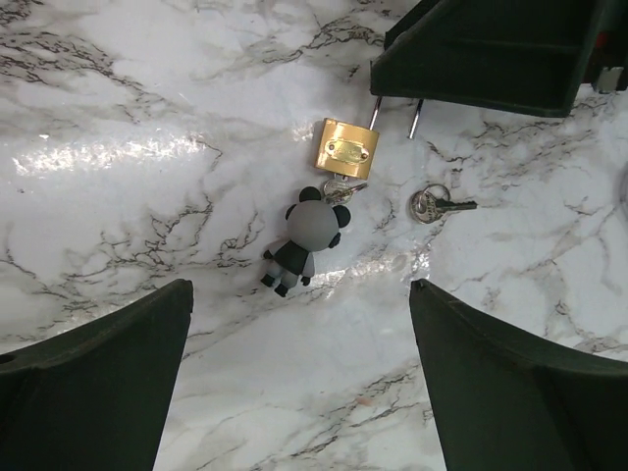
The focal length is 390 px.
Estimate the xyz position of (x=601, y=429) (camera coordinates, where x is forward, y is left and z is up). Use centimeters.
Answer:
(5.4, -4.0, -2.7)

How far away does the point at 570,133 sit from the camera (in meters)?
0.249

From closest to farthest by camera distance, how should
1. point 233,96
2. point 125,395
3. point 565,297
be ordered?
point 125,395 < point 233,96 < point 565,297

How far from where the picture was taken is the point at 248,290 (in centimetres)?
21.1

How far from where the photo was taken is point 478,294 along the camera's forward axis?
250mm

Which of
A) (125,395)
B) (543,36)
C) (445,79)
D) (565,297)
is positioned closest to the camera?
(125,395)

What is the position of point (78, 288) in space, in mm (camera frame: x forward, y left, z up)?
(189, 118, -24)

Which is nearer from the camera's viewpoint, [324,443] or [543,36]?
[543,36]

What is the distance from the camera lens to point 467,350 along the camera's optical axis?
0.094 metres

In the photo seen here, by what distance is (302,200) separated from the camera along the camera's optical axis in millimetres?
206

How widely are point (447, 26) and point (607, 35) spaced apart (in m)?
0.062

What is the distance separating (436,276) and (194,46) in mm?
185

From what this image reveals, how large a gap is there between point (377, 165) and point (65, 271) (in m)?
0.171

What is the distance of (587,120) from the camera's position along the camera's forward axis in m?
0.250

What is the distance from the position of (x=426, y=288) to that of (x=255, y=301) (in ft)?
0.360

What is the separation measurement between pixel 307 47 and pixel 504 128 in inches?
5.12

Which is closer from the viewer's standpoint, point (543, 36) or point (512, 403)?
point (512, 403)

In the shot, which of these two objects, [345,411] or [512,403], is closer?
[512,403]

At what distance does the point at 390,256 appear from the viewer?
0.229 metres

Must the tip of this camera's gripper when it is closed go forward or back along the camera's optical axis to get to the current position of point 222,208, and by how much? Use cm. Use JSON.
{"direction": "forward", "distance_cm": 5.1}

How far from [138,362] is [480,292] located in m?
0.213

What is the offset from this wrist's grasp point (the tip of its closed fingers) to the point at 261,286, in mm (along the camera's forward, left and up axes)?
(63, 24, -7)

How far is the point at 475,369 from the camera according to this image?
89 millimetres

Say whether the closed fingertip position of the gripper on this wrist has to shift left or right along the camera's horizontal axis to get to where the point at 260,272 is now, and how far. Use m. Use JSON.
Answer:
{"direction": "left", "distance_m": 0.024}

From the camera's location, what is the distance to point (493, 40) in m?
0.143

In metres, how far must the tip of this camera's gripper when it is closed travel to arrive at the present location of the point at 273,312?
0.073

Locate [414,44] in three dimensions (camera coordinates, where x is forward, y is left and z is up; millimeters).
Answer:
(154, -39, 79)
